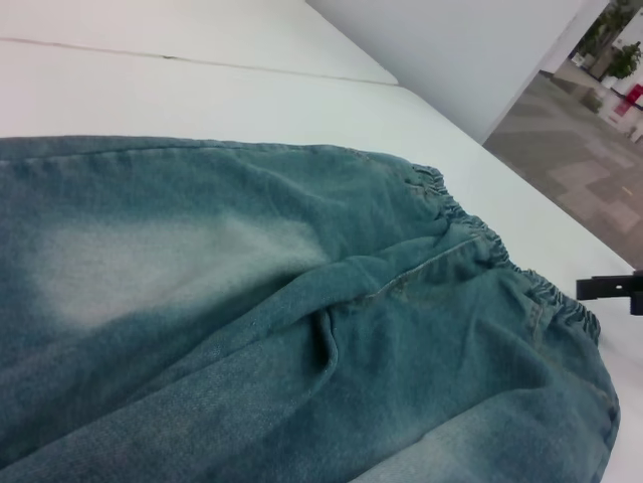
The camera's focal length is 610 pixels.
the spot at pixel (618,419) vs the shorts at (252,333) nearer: The shorts at (252,333)
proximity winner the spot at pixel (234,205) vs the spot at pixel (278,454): The spot at pixel (278,454)
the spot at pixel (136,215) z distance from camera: 34.3 cm
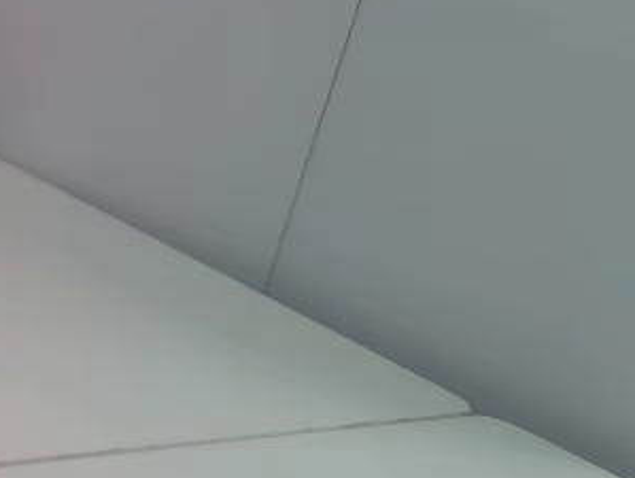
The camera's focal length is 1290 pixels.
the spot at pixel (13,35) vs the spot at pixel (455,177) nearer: The spot at pixel (455,177)
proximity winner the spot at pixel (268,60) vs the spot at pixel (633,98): The spot at pixel (633,98)
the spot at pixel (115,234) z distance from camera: 111.4 cm
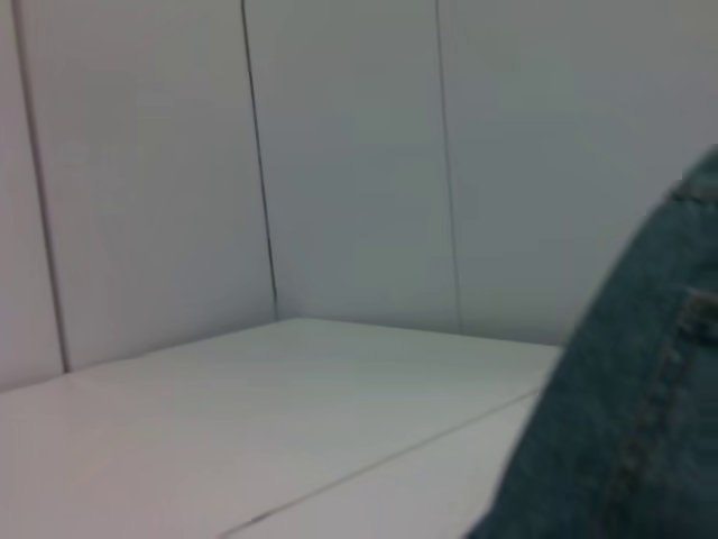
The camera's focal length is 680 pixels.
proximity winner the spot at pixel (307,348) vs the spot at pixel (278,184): The spot at pixel (307,348)
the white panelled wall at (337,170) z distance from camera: 109.8 cm
